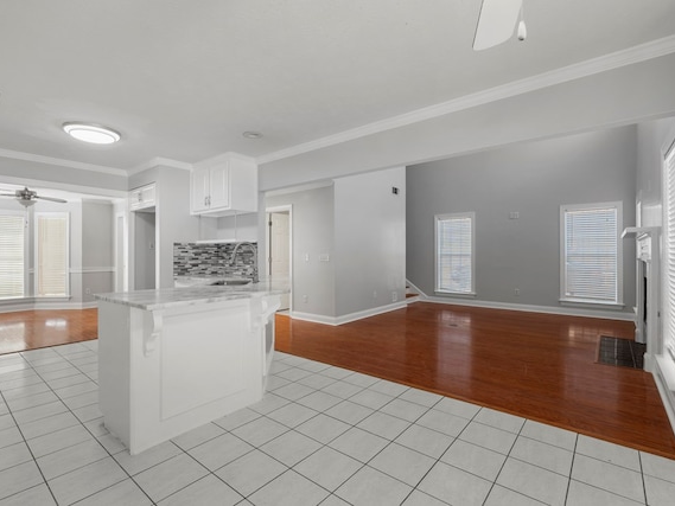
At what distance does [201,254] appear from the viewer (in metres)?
5.54

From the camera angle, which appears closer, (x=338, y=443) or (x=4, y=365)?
(x=338, y=443)

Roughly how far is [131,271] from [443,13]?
5.60 m

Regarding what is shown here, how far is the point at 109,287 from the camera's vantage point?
26.3 feet

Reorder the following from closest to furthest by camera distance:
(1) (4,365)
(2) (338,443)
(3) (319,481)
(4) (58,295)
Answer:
(3) (319,481) → (2) (338,443) → (1) (4,365) → (4) (58,295)

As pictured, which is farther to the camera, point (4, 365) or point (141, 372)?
point (4, 365)

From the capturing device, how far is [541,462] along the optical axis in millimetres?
2070

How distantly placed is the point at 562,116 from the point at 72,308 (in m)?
9.37

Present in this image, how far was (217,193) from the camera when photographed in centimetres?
486

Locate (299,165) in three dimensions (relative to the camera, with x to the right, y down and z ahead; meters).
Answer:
(-0.50, -1.15, 4.50)

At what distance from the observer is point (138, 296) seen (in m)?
2.44

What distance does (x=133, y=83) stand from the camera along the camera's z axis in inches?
110

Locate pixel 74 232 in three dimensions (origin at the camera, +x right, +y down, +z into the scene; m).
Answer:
(-5.93, -0.45, 7.64)

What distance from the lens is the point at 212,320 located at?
2.54 metres

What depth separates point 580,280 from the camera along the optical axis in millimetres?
6670

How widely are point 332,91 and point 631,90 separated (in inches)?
85.2

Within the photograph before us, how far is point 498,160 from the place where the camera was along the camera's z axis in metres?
7.53

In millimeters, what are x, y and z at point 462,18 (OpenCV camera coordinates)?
(740, -1402, 2084)

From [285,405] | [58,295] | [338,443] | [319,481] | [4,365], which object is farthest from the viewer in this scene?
[58,295]

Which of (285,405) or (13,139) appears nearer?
(285,405)

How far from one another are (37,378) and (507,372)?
475 cm

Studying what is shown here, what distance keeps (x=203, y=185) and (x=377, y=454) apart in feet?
14.3

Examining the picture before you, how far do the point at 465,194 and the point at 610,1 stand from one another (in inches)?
245
